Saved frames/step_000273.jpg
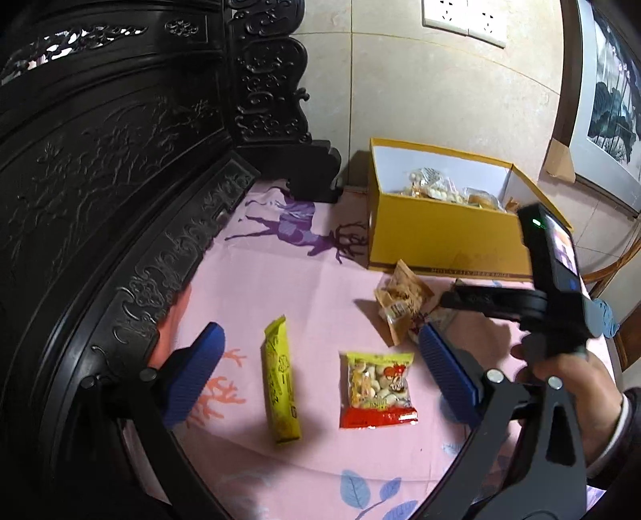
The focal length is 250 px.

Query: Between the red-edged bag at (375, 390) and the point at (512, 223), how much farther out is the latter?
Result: 1.4 inches
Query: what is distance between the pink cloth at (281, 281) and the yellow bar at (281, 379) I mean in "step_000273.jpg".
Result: 5.6 inches
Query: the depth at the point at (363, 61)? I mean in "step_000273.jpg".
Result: 13.3 inches
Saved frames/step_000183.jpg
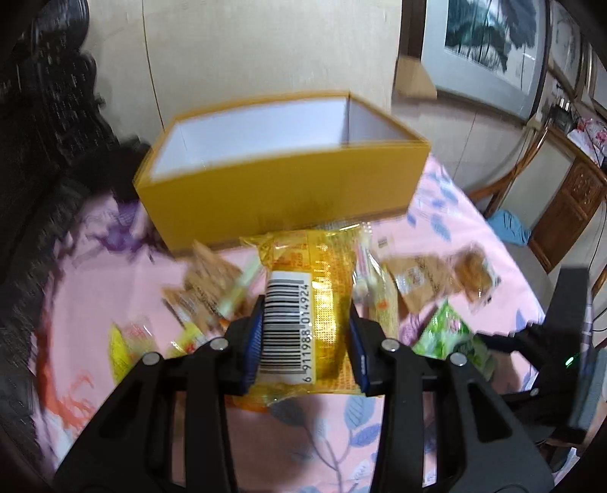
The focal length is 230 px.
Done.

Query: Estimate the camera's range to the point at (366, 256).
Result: 8.6 inches
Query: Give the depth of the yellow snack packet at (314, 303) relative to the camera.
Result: 4.0 inches
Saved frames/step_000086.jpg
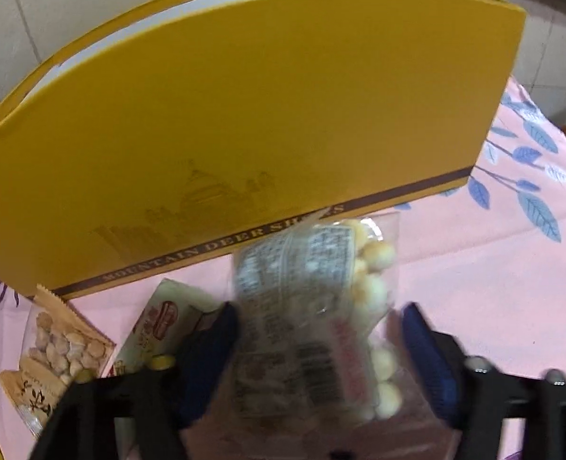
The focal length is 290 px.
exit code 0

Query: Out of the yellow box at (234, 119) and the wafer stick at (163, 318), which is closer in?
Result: the yellow box
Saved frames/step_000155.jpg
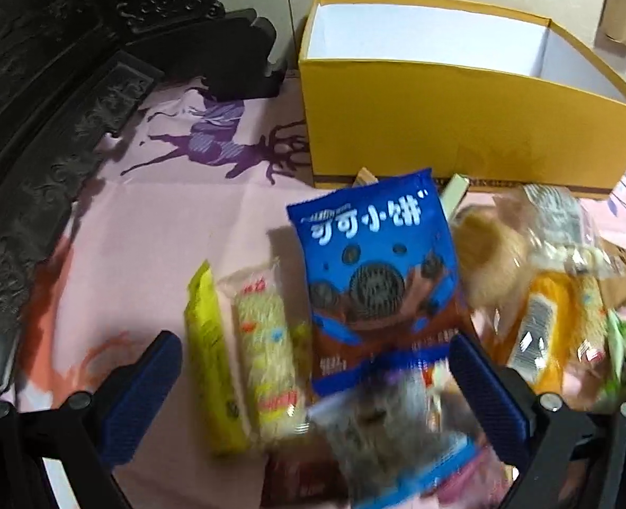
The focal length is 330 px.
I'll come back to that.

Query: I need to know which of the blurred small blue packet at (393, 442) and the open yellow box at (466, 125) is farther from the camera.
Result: the open yellow box
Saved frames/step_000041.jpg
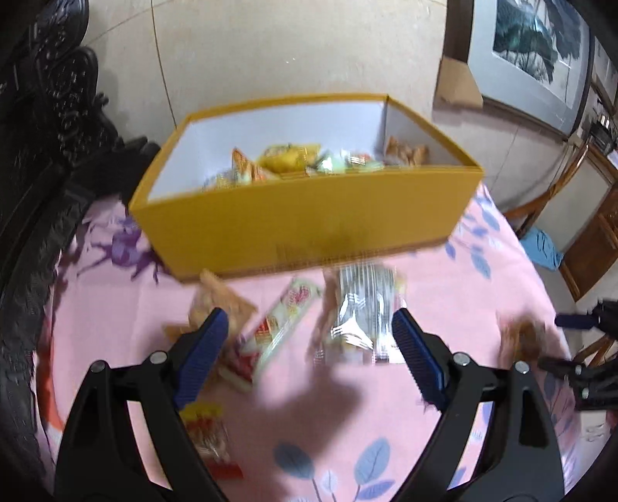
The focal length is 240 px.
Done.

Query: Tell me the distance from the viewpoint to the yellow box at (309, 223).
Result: 7.6 inches
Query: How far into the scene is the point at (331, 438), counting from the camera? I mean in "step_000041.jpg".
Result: 5.8 inches
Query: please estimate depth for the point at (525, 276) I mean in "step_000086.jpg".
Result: 4.7 inches
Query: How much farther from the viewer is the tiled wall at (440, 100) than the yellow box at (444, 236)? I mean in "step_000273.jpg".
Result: 3.4 inches
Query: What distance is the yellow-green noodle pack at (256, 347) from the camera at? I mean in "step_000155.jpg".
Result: 7.3 inches
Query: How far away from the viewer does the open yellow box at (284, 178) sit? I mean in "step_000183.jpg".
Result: 8.5 inches
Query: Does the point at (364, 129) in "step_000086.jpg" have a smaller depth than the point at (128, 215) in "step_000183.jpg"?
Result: yep
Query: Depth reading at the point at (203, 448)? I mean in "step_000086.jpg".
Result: 4.0 inches
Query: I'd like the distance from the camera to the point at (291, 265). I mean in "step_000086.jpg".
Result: 3.9 inches
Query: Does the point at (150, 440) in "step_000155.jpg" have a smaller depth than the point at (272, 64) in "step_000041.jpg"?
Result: yep
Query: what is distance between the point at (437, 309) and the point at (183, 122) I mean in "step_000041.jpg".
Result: 15.6 inches
